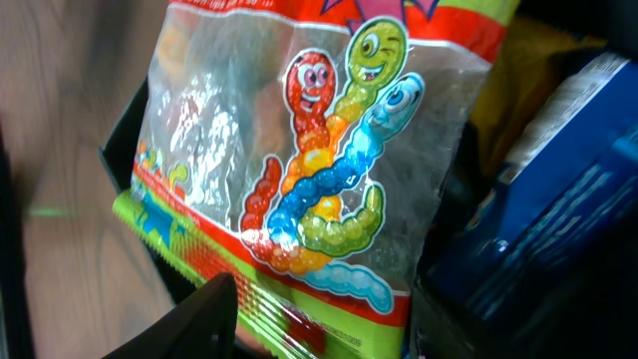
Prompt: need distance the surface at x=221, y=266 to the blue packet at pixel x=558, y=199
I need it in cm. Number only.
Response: 11.2

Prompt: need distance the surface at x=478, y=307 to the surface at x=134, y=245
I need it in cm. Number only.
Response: 27.3

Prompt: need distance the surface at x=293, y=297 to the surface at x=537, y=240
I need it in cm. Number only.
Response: 7.8

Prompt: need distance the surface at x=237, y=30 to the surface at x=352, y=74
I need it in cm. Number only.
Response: 5.0

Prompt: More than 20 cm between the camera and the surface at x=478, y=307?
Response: No

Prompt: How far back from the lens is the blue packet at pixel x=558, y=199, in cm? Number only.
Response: 9.9

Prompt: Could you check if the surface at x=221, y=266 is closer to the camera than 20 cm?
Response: Yes

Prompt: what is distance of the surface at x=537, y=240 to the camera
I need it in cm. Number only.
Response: 10.0

